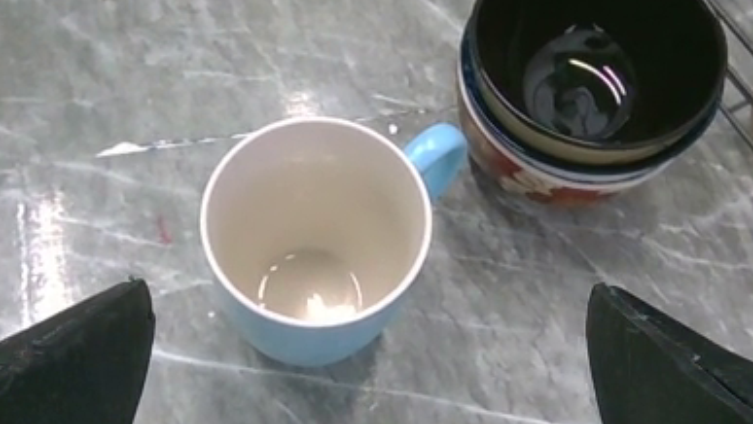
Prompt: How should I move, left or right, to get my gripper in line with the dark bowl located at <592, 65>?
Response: Hmm, right.

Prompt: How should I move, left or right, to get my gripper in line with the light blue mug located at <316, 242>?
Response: Hmm, left.

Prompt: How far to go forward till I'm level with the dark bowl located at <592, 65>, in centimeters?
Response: About 21.7 cm along the axis.

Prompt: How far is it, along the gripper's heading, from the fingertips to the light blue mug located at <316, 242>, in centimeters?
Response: Estimated 13.6 cm.

